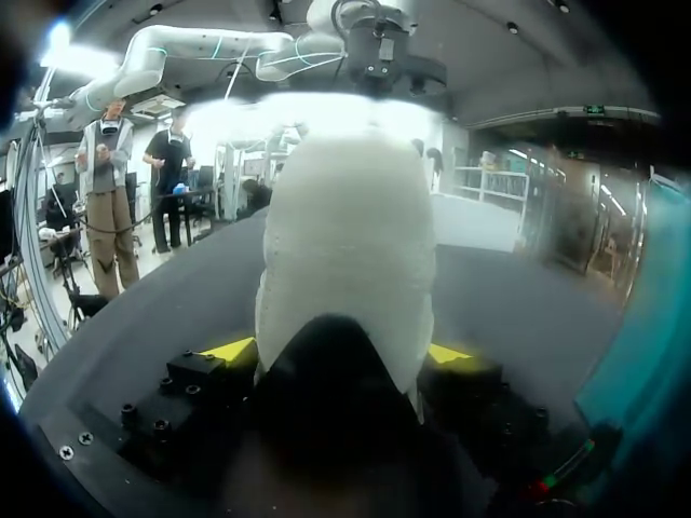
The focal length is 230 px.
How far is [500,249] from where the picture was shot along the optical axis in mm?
438

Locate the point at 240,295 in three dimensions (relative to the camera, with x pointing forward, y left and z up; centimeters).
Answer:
(19.9, 9.2, -3.1)

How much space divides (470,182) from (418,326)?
499.6cm

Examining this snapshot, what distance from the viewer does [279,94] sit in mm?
3069

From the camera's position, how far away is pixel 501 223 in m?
0.41

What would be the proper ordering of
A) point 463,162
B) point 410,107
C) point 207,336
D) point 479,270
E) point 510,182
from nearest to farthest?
point 207,336 → point 479,270 → point 510,182 → point 410,107 → point 463,162

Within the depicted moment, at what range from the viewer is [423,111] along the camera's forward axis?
3735 mm

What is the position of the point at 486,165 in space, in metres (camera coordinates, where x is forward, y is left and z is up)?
(3.091, -2.578, 1.681)

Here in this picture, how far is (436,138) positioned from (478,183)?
4.300 ft

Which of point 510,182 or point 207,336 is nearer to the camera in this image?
point 207,336

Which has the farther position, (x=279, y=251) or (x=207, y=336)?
(x=207, y=336)

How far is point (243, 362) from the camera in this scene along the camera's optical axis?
0.09m

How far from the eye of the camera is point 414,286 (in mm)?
80

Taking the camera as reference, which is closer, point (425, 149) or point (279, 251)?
point (279, 251)

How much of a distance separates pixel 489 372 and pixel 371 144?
9.9 centimetres

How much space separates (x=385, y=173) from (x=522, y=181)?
3666 mm

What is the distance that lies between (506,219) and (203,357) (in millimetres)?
571

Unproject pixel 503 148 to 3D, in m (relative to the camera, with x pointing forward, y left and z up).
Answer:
(3.440, -3.519, 2.421)

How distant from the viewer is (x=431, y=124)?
3863mm

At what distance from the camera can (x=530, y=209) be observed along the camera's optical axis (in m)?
2.32

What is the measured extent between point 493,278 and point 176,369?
14.10 inches

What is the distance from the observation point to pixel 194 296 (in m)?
0.19

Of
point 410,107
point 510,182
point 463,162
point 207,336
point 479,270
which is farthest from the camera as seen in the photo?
point 463,162
